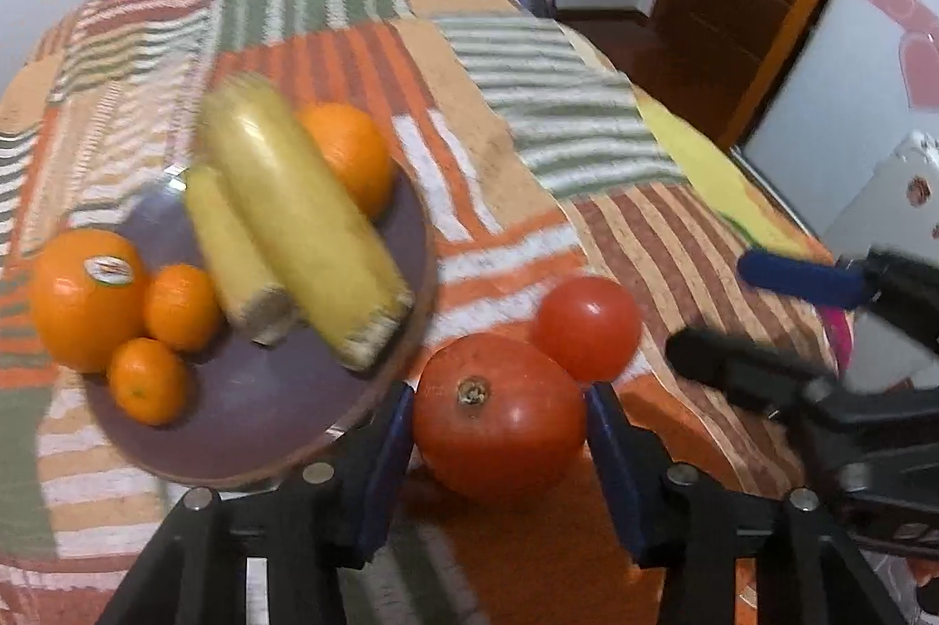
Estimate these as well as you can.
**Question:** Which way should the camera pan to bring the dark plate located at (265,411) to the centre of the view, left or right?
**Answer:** Left

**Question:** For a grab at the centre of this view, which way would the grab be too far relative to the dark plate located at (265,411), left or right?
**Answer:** Right

